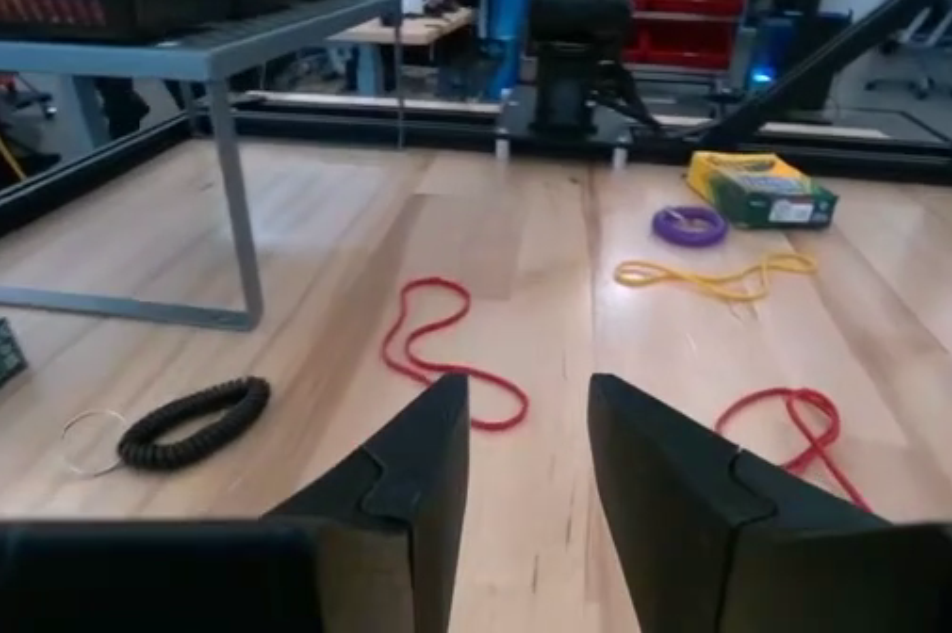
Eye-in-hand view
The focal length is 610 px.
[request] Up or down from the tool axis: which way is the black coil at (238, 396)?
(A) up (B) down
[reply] B
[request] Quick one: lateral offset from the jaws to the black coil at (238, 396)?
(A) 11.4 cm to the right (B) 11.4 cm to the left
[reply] B
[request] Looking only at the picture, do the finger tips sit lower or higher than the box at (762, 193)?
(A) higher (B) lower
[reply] B
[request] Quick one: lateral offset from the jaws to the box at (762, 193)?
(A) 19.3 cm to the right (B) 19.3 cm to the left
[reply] A
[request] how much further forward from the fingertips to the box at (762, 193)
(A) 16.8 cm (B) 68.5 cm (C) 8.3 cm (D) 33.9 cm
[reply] D
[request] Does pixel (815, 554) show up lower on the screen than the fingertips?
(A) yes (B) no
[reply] A
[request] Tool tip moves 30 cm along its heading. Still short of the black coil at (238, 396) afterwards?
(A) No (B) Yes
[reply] A
